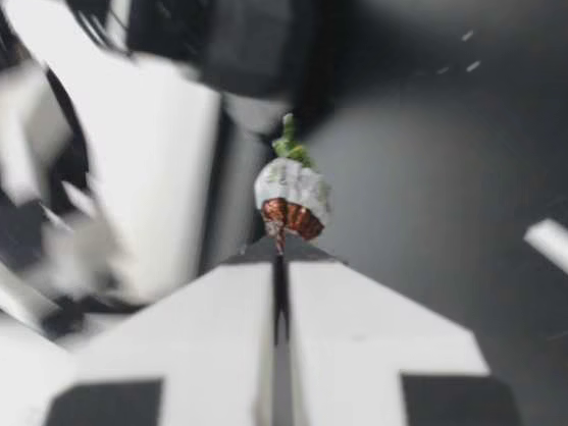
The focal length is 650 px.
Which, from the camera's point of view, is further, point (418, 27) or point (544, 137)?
point (418, 27)

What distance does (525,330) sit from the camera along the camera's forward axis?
34.6 centimetres

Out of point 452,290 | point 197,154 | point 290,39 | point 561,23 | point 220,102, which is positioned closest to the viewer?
point 561,23

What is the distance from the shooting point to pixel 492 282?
370mm

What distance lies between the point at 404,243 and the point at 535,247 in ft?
0.407

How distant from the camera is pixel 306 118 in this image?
60.1 cm

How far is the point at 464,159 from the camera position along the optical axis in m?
0.393

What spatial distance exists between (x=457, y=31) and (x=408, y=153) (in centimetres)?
8.7

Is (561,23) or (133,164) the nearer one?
(561,23)

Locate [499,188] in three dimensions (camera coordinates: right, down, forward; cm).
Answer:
(12.1, -1.4, 36.5)

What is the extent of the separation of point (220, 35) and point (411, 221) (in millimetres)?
247

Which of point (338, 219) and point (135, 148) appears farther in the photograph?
point (135, 148)

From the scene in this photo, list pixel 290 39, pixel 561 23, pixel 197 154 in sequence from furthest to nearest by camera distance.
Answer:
pixel 197 154, pixel 290 39, pixel 561 23

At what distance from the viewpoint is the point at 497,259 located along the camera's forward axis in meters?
0.367

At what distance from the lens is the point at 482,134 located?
1.242 feet

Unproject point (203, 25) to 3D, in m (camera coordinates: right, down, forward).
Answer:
(-0.070, -0.163, 0.568)

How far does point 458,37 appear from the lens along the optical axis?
15.84 inches

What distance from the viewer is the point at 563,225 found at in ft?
1.059

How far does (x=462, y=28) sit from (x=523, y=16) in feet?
0.170

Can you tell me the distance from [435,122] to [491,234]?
3.48 inches

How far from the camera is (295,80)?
575mm

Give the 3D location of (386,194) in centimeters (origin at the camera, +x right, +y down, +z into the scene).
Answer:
(7.5, -1.4, 47.4)

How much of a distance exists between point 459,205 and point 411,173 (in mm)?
56
